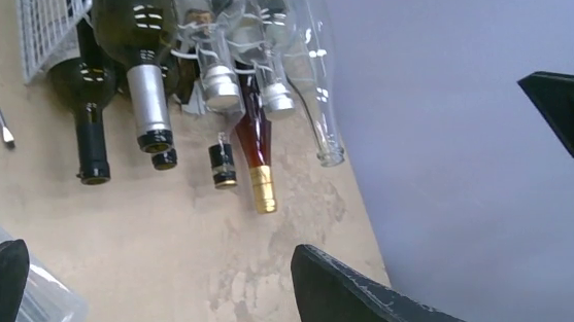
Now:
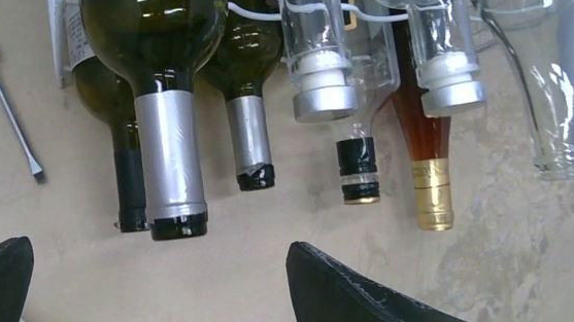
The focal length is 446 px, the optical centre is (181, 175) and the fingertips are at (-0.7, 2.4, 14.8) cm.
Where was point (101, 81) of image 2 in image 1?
[72, 77]
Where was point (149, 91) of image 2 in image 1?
[138, 64]
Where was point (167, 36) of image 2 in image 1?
[149, 36]
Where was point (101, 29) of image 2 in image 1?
[113, 28]
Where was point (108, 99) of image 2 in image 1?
[74, 90]
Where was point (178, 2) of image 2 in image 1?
[157, 21]
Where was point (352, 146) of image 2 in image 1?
[218, 149]
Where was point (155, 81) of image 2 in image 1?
[142, 60]
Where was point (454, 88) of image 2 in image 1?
[280, 101]
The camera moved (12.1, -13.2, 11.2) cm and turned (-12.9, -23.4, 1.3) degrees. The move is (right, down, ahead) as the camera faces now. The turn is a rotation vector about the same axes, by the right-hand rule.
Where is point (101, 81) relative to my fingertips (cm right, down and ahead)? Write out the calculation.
In image 1: (72, 77)
Lens distortion: small
With the camera's turn undone = (72, 77) rotated by (12.9, 23.4, -1.3) degrees = (253, -34)
Disparity in x = 253 - 101 = 152 px
Pixels from centre = 253 - 181 = 72 px
Depth = (focal length × move right - pixels from centre × move ahead) / disparity = (446 × 12.1 - 72 × 11.2) / 152 = (5396.6 - 806.4) / 152 = 4590.2 / 152 = 30.2 cm
Right of the camera = (x - centre x) × depth / focal length = (101 - 181) × 30.2 / 446 = -5.4 cm
Down from the camera = (y - centre y) × depth / focal length = (81 - 175) × 30.2 / 446 = -6.4 cm
From the fingertips = (right, down, depth) - fingertips = (-5.4, -6.4, 30.2) - (-0.7, 2.4, 14.8) = (-4.7, -8.8, 15.4) cm
Between the fingers? no
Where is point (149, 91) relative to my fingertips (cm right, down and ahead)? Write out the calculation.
In image 1: (138, 64)
Lens distortion: small
With the camera's turn undone = (138, 64) rotated by (12.9, 23.4, -1.3) degrees = (326, -62)
Disparity in x = 326 - 149 = 177 px
Pixels from centre = 326 - 181 = 145 px
Depth = (focal length × move right - pixels from centre × move ahead) / disparity = (446 × 12.1 - 145 × 11.2) / 177 = (5396.6 - 1624) / 177 = 3772.6 / 177 = 21.3 cm
Right of the camera = (x - centre x) × depth / focal length = (149 - 181) × 21.3 / 446 = -1.5 cm
Down from the camera = (y - centre y) × depth / focal length = (91 - 175) × 21.3 / 446 = -4.0 cm
From the fingertips = (right, down, depth) - fingertips = (-1.5, -4.0, 21.3) - (-0.7, 2.4, 14.8) = (-0.8, -6.4, 6.5) cm
Between the fingers? no
